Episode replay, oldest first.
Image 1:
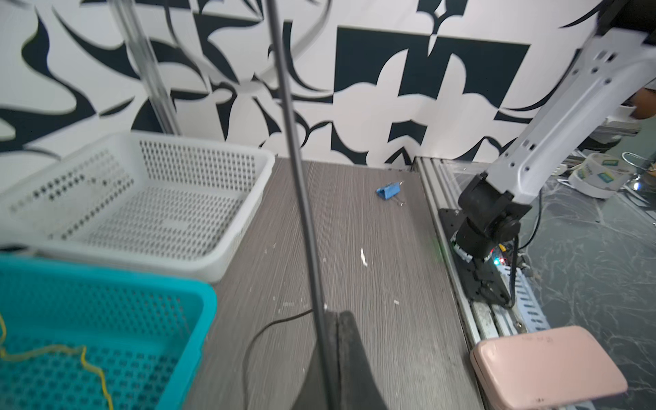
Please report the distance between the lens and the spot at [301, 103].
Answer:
~614 mm
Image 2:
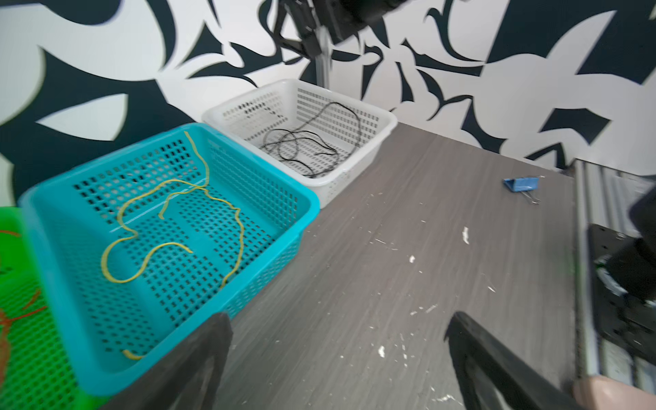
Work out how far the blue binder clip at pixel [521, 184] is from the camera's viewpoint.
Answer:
~463 mm
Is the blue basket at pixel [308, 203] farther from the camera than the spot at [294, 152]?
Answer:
Nope
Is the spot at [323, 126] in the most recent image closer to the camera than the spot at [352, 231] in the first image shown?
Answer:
Nope
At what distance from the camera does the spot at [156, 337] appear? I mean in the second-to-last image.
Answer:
~296 mm
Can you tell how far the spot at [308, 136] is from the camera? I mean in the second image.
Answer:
~610 mm
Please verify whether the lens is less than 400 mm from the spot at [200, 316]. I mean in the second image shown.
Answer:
Yep
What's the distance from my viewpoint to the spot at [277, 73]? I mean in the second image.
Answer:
~659 mm
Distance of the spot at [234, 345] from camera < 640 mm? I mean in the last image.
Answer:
Yep
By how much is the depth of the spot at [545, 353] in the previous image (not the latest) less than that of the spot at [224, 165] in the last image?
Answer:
144 mm
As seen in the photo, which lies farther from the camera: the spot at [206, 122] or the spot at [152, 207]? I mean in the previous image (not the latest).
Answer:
The spot at [206, 122]
